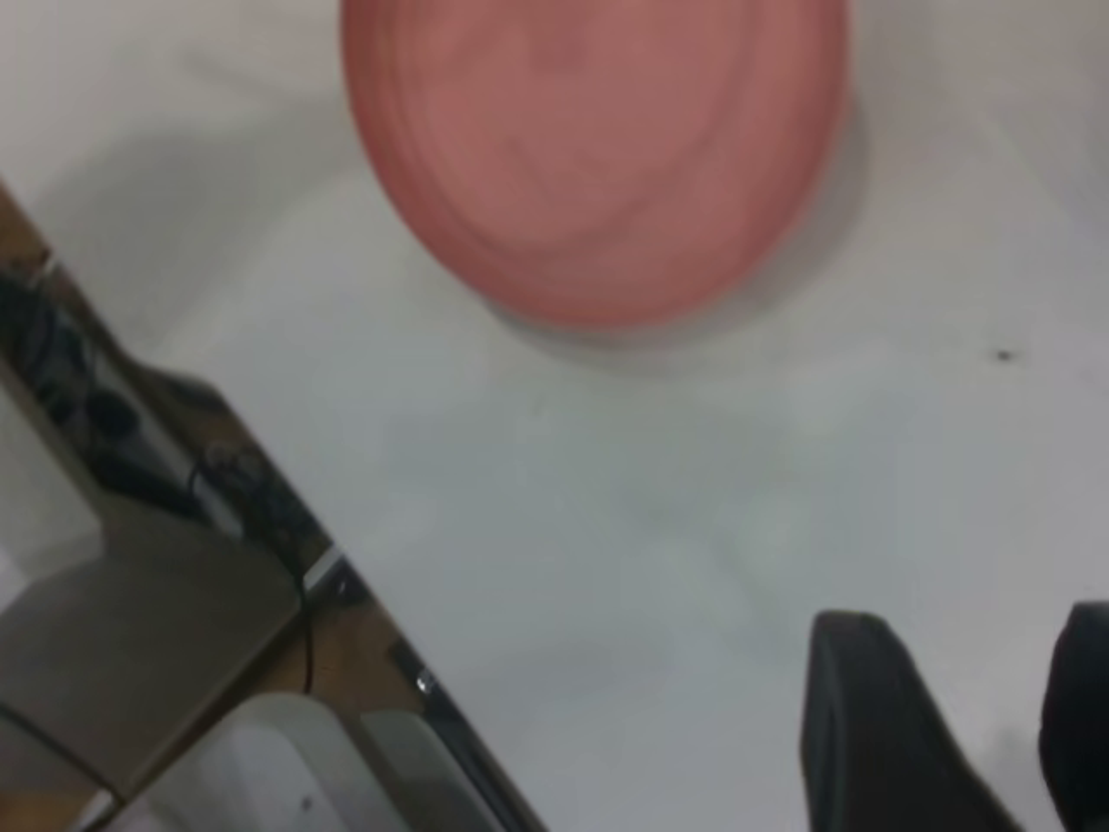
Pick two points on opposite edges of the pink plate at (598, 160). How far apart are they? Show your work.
True span ≈ 19.1 cm
Edge pixels: (373, 163), (822, 163)
Span in the image = 822 − 373 = 449 px
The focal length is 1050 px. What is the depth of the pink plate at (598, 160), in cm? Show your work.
Distance from the camera = focal length × true span ÷ span in the image = 1050 × 19.1 ÷ 449 = 44.7 cm
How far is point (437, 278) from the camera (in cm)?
48.3
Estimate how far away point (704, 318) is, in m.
0.433
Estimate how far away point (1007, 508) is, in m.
0.373
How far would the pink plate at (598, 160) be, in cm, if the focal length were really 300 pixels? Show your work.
Distance from the camera = focal length × true span ÷ span in the image = 300 × 19.1 ÷ 449 = 12.8 cm
